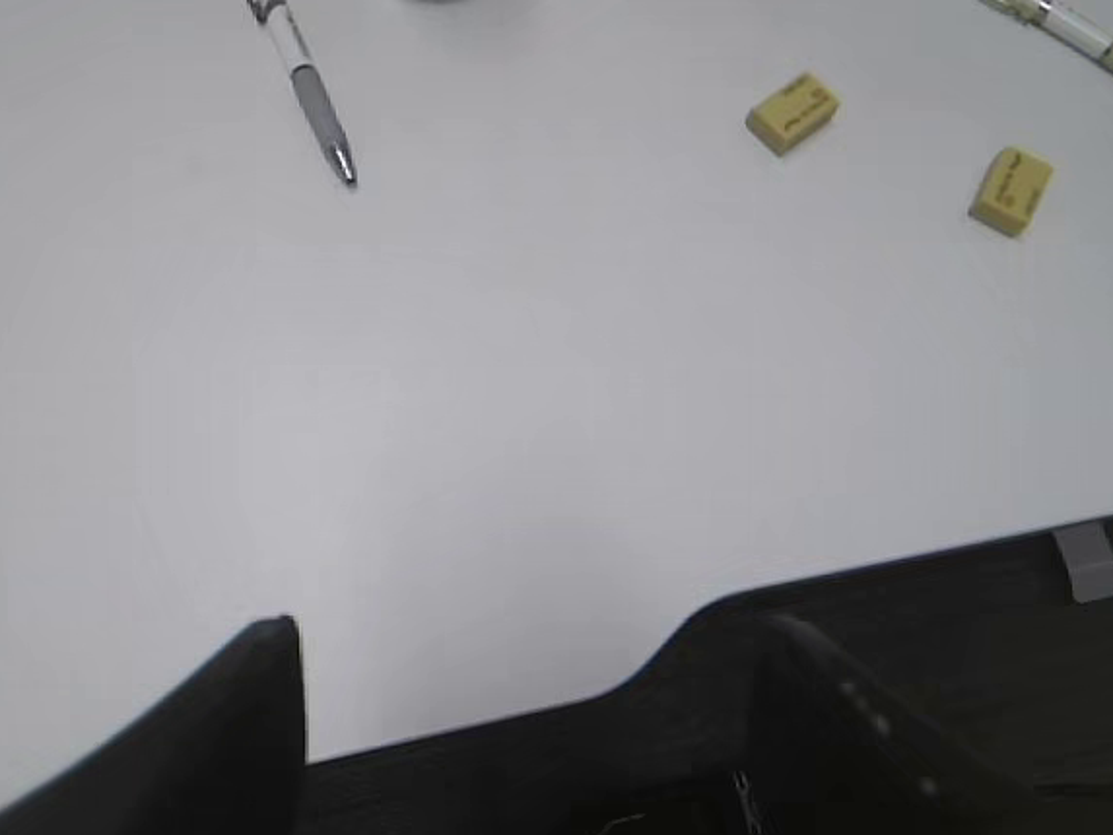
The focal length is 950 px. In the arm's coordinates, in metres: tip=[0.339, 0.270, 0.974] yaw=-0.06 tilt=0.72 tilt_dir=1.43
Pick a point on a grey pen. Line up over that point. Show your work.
Grey pen: pixel (307, 78)
Spot straight below the gripper: (445, 766)
Offset right in the image ~ -0.072 m
Offset up in the image ~ 0.258 m
Image right, in the arm's axes = (cos(yaw), sin(yaw)) = (cos(-0.06), sin(-0.06)) = (0.998, -0.060)
Image up, in the arm's axes = (-sin(yaw), cos(yaw)) = (0.060, 0.998)
Move = offset right * image right + offset up * image up = -0.072 * (0.998, -0.060) + 0.258 * (0.060, 0.998) = (-0.056, 0.262) m
Target = tip + move = (0.339, 0.270) + (-0.056, 0.262) = (0.283, 0.532) m
Length of the move = sqrt((-0.056)**2 + 0.262**2) = 0.268 m
Lined up to begin with (within 0.02 m)? 0.268 >= 0.02, so no
